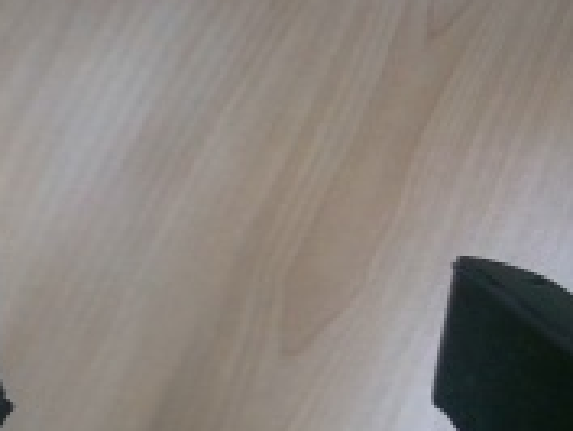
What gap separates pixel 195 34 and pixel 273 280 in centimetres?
9.8

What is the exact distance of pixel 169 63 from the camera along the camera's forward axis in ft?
0.837

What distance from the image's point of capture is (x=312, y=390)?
0.700 feet

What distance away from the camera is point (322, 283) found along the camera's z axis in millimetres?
227

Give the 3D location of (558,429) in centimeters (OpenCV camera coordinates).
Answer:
(2.9, 2.3, 8.1)

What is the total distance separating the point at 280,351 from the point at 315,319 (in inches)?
0.60

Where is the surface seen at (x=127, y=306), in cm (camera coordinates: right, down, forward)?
(-5.0, 2.9, 21.7)

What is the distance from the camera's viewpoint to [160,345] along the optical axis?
0.700ft

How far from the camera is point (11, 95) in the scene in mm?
243

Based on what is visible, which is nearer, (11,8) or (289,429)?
(289,429)

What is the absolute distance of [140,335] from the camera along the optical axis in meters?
0.214

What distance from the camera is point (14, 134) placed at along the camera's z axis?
0.779ft

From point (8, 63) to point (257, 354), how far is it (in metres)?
0.139

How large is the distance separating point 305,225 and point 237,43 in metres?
0.074

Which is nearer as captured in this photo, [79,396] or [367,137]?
[79,396]

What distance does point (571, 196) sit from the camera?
0.249m

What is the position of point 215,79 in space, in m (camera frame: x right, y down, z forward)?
(-0.026, -0.048, 0.254)

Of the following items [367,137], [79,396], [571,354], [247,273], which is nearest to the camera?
[571,354]

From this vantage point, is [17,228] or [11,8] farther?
[11,8]

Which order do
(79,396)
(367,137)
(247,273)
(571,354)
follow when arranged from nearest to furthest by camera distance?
(571,354) < (79,396) < (247,273) < (367,137)

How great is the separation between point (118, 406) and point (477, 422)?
13.5 cm

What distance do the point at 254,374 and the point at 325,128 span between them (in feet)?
0.292

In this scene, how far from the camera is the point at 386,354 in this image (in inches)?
8.67
